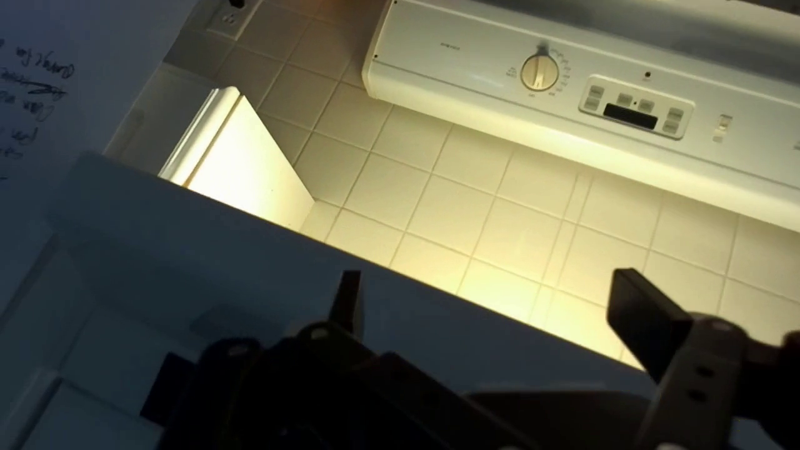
### how wide would u say the wall tile is
(in m) Leave out the unit.
0.116

### Identify whichever of the wall tile and the handwritten sheet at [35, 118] lies farther from the camera.
wall tile

### Please determine how far apart the wall tile at [450, 231] and the handwritten sheet are. (in m) Leave out the unit.
0.558

